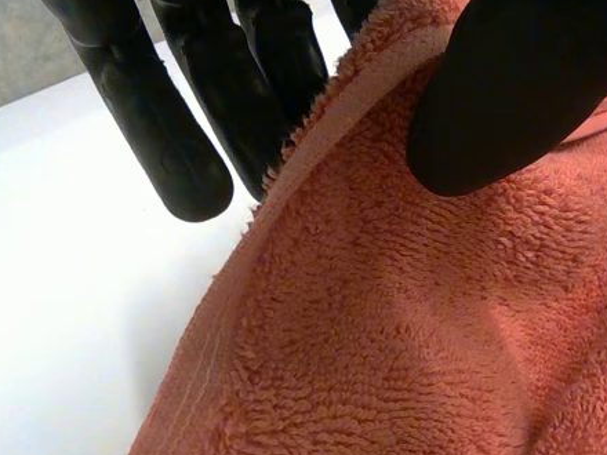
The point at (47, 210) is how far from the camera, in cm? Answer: 37.5 cm
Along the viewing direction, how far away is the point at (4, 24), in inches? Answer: 22.8 in
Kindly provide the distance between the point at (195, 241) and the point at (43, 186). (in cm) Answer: 16.1 cm
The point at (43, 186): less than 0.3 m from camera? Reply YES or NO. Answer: NO
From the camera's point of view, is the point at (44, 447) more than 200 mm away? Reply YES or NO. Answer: YES
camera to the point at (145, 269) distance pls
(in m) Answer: 0.304 m
